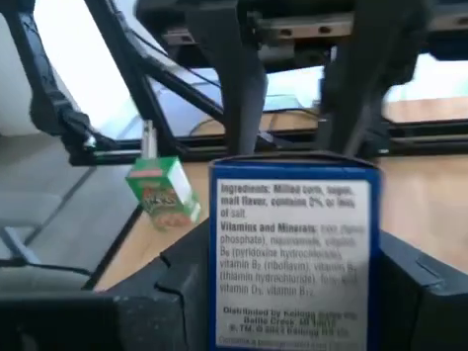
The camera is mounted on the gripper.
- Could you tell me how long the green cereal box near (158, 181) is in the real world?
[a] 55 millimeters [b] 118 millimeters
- b
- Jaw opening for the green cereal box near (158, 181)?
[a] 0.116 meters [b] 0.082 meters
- b
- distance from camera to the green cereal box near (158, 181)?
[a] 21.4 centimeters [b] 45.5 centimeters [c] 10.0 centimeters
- b
